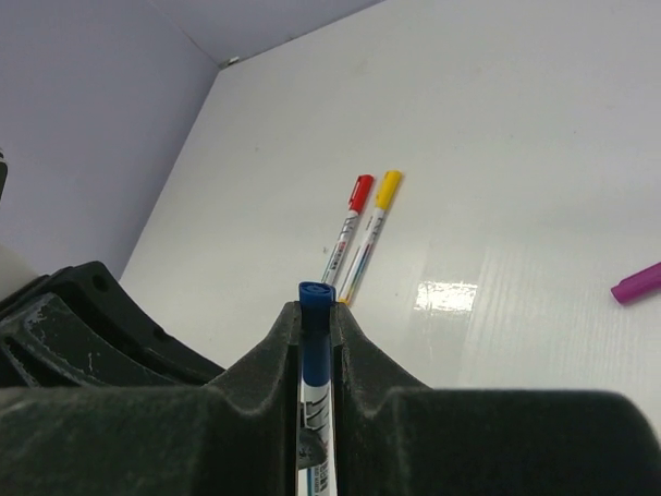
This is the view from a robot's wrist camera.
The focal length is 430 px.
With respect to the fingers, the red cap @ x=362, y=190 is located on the right.
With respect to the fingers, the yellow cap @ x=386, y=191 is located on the right.
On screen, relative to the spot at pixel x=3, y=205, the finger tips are lower.
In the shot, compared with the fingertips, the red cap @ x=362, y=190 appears higher.
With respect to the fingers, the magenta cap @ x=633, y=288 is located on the right.
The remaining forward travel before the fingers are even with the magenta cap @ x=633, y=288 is 6.4cm.
